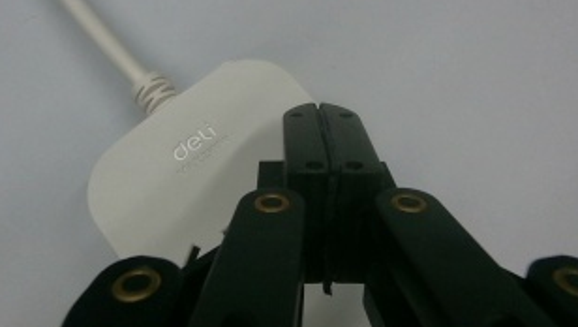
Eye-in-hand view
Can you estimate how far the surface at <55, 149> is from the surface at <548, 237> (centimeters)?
17.2
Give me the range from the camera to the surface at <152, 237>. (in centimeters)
10.4
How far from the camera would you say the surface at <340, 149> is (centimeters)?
8.9
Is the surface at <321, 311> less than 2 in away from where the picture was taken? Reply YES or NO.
NO
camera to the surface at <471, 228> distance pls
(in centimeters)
13.6
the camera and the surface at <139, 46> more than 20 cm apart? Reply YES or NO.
NO
